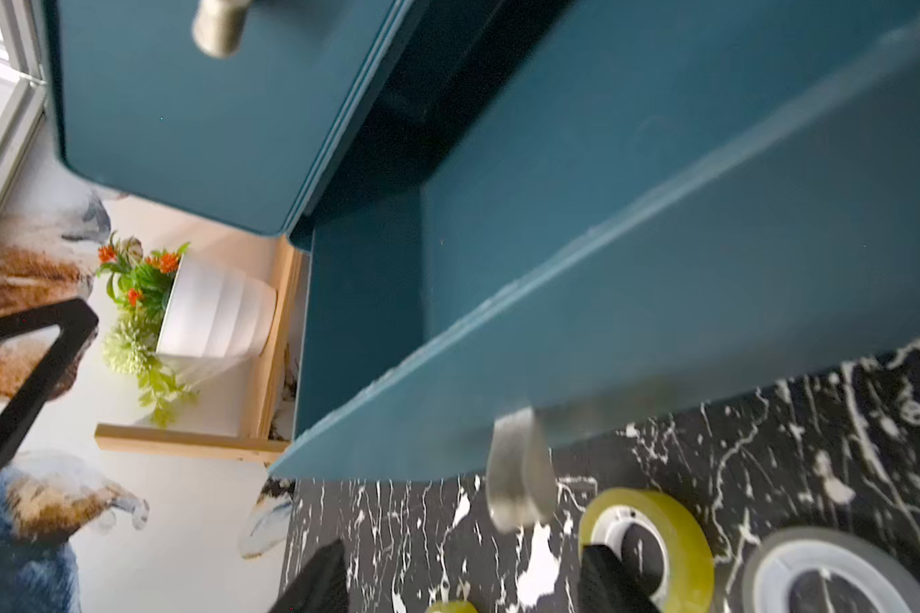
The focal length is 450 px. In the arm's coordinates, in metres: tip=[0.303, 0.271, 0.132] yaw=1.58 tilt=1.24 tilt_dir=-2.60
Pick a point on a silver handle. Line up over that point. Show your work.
Silver handle: pixel (520, 466)
Spot straight below the gripper: (745, 571)
Offset right in the picture ≈ 0.014 m (measured parallel to the ground, though from here the point appears left of the landing spot)
Offset up in the picture ≈ 0.018 m
Picture right, in the arm's axes = (cos(yaw), sin(yaw)) = (cos(1.58), sin(1.58)) = (-0.009, 1.000)
Picture up, in the arm's axes = (-sin(yaw), cos(yaw)) = (-1.000, -0.009)
Move = offset right × picture right + offset up × picture up = 0.014 × (-0.009, 1.000) + 0.018 × (-1.000, -0.009) = (-0.018, 0.014) m
New position = tip + move = (0.303, 0.271) + (-0.018, 0.014) = (0.285, 0.285) m
Distance to move = √((-0.018)² + 0.014²) = 0.023 m
Lined up to begin with (within 0.02 m)? 0.023 ≥ 0.02, so no
